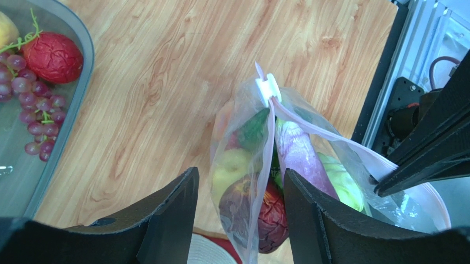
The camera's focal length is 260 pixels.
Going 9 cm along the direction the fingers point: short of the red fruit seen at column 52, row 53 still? Yep
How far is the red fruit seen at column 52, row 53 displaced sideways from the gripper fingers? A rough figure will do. 25 cm left
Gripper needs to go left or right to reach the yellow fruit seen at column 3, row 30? Left
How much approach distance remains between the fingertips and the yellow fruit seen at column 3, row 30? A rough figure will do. 23 cm
